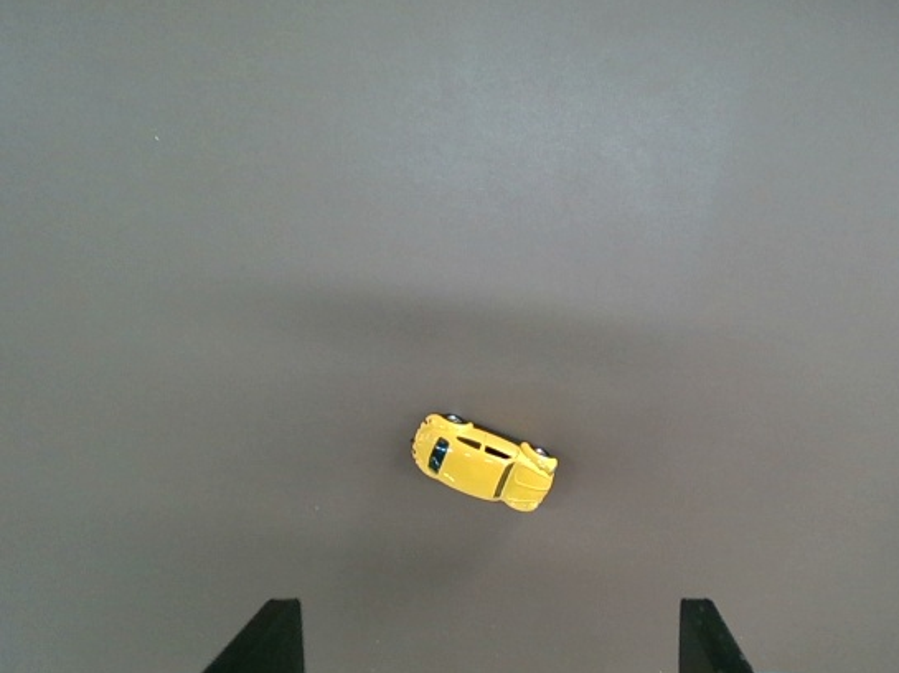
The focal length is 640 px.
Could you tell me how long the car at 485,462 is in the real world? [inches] 4.2 inches
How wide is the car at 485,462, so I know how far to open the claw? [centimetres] 4.7 centimetres
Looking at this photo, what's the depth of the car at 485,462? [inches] 17.6 inches
